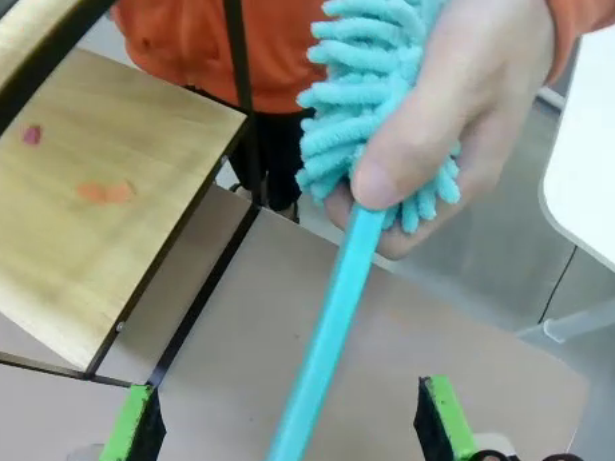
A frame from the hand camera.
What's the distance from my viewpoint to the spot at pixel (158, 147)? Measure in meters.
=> Roughly 0.307 m.
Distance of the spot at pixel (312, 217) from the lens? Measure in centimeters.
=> The spot at pixel (312, 217) sits about 140.4 cm away.
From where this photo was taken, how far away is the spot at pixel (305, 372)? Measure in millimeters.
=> The spot at pixel (305, 372) sits about 144 mm away.
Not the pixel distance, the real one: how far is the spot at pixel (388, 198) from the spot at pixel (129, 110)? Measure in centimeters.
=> It comes to 23.8 cm.
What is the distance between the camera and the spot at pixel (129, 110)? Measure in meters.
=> Around 0.316 m.
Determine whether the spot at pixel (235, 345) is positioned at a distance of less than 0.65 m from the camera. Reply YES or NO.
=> YES
